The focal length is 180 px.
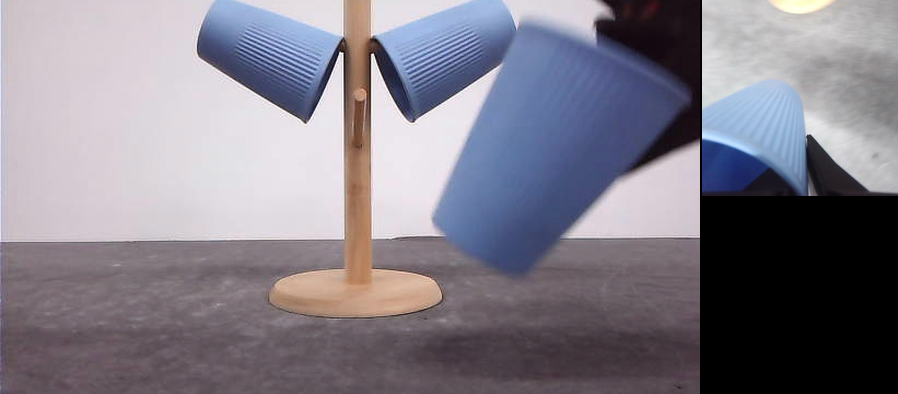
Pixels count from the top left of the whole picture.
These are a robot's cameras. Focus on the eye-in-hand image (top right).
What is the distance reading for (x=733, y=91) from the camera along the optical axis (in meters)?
0.30

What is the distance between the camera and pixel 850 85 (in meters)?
0.21

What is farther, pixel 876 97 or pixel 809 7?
pixel 809 7

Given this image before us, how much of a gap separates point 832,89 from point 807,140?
113 millimetres

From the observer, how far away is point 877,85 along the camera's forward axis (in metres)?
0.20

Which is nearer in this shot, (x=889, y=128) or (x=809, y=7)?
(x=889, y=128)

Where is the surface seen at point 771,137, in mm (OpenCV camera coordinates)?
(-11, 16, 75)

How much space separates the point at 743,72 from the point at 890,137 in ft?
0.73

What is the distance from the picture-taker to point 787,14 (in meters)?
0.25

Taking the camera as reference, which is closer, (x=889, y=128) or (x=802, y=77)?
(x=889, y=128)

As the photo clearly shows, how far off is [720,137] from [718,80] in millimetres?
279

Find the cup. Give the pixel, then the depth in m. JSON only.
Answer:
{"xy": [758, 123], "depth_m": 0.080}

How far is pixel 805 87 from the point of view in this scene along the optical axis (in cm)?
23.6

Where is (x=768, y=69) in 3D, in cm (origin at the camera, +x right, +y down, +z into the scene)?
(-4.5, -4.1, 26.6)

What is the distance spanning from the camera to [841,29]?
216mm

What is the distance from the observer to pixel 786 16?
253mm

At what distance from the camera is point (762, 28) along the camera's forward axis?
0.27 m

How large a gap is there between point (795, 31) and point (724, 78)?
0.14 m
